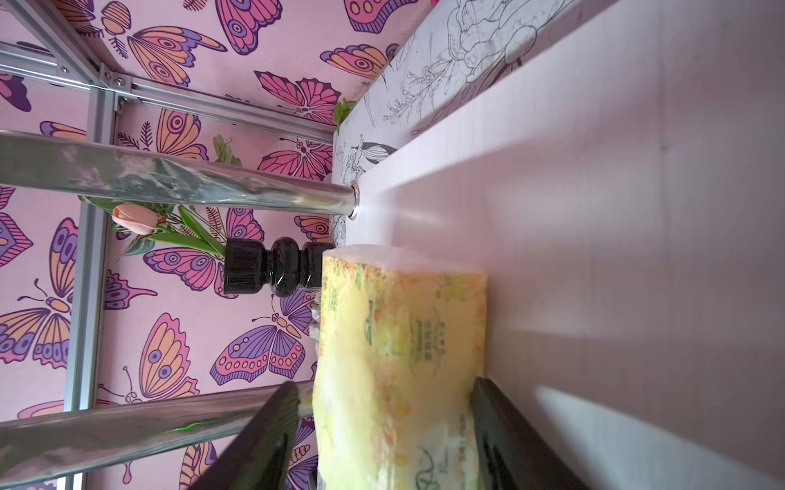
Query: How much reach is still needed along the approach axis to get level with the black plant pot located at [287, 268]?
(A) 0.348 m
(B) 0.567 m
(C) 0.131 m
(D) 0.214 m
Result: A
Query: Would the gripper have to move left or right to meet the black plant pot?
(A) right
(B) left
Result: B
